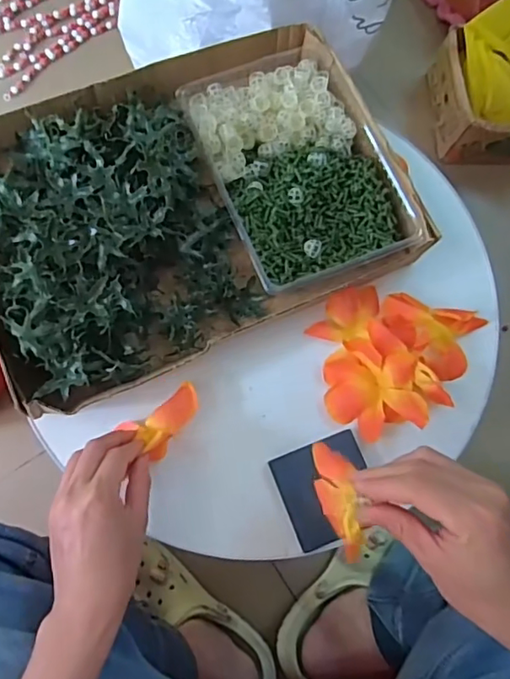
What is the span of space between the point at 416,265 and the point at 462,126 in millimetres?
422

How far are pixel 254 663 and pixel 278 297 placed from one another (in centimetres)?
45.1

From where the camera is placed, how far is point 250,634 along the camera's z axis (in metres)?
0.71

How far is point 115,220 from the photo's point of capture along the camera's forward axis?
1.546ft

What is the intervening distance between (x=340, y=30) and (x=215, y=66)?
0.31m

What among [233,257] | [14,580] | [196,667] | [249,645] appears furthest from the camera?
[249,645]

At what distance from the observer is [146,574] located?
708mm

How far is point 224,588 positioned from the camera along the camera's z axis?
2.499 feet

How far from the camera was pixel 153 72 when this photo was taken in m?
0.53

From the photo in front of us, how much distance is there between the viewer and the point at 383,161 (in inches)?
20.49

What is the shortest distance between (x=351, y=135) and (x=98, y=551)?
432mm

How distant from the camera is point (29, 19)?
3.076 ft

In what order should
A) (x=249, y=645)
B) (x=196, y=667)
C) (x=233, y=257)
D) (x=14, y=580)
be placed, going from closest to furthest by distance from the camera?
(x=14, y=580) < (x=233, y=257) < (x=196, y=667) < (x=249, y=645)

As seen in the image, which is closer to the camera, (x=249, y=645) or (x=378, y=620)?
(x=378, y=620)

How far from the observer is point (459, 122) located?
871 mm

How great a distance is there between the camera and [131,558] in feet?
1.33

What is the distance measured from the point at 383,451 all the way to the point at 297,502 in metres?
0.09

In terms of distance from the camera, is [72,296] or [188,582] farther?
[188,582]

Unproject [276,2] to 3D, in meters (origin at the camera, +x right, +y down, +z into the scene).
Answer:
(0.029, -0.454, 0.704)

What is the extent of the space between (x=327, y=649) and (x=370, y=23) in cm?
79.4

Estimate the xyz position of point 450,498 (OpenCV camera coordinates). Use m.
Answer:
(0.114, 0.092, 0.338)

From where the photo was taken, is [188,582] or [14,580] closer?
[14,580]

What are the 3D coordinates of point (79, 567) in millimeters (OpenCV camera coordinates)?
(-122, 157, 387)
